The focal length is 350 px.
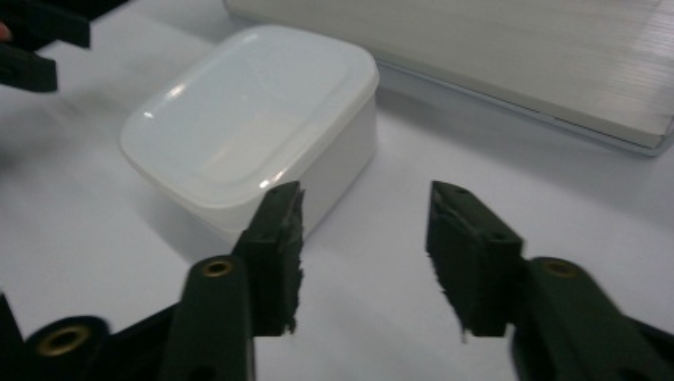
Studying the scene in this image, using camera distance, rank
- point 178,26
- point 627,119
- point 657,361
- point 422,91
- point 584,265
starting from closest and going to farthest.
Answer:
point 657,361, point 584,265, point 627,119, point 422,91, point 178,26

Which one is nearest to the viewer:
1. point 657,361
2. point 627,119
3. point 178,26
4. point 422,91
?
point 657,361

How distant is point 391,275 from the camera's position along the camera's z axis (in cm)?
18.3

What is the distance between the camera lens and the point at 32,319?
0.204 meters

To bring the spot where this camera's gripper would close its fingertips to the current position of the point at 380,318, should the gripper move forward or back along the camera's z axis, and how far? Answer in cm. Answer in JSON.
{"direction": "forward", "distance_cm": 5.9}

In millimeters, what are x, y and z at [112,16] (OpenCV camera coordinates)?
(-282, -218, 431)

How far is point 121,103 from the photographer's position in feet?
1.041

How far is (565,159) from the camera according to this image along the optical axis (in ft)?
0.668

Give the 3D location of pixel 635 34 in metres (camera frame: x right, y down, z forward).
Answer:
(0.200, -0.105, 0.231)

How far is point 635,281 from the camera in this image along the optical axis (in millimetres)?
160

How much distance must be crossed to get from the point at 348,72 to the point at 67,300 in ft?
0.705

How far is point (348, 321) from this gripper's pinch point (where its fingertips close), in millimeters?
85

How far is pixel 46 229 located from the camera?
0.244 m

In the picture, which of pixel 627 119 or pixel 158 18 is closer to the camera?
pixel 627 119

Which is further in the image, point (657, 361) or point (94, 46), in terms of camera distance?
point (94, 46)

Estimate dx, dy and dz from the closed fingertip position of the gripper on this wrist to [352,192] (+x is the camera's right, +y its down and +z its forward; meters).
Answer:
(0.001, -0.005, 0.105)

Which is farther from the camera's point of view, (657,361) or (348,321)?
(348,321)

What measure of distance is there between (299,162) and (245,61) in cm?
9.1

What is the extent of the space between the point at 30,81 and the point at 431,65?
10.24 inches

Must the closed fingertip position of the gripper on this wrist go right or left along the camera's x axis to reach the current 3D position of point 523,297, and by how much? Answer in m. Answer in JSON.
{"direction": "right", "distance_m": 0.028}

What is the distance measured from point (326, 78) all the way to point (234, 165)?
0.222 feet

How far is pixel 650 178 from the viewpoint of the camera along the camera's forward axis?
18.8 centimetres

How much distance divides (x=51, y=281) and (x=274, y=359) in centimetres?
16.0

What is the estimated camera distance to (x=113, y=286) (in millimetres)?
208

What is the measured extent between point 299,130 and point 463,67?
145 mm

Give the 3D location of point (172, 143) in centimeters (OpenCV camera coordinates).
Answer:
(-8.3, -2.4, 17.5)

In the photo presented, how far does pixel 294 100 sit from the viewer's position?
177mm
